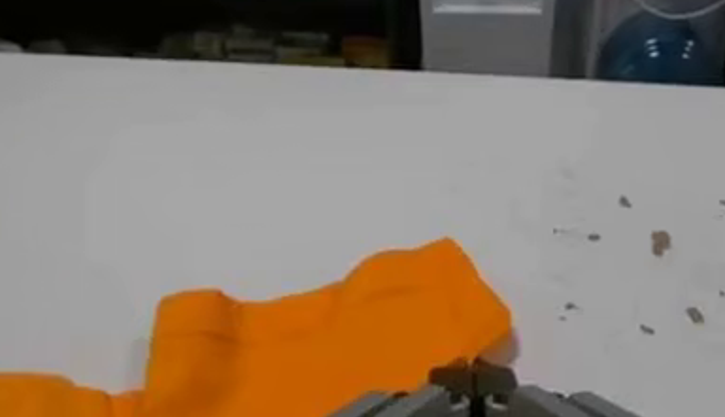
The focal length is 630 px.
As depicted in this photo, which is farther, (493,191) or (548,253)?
(493,191)

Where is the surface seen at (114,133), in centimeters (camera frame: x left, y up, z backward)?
(14.5, 4.4, -39.3)

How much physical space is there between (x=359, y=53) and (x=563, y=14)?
0.564 metres

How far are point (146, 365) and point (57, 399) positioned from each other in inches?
1.23

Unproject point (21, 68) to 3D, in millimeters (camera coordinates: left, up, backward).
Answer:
(240, 99, -479)

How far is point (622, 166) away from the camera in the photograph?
312 mm

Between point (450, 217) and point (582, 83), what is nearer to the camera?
point (450, 217)

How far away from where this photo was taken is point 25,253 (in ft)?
1.018

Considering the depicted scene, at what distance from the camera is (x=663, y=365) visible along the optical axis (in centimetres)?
21.5

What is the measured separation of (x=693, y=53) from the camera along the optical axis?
1340mm

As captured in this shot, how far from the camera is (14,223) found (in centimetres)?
33.1

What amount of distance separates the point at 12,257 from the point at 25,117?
14.4cm

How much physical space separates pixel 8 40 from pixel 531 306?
2230 mm

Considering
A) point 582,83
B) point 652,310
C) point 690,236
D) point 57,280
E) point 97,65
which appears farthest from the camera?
point 97,65

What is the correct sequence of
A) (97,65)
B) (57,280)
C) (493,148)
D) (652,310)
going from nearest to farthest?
(652,310) < (57,280) < (493,148) < (97,65)

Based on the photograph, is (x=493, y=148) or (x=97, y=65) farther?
(x=97, y=65)

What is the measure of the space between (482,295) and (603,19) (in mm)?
1461

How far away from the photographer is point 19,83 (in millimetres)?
459

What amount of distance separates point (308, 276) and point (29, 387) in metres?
0.111

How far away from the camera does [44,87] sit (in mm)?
453

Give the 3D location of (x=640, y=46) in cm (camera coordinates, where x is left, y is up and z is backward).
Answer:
(-64.6, 37.7, -139.2)

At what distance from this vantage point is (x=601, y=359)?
0.726ft

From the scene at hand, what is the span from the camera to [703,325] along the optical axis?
8.94 inches
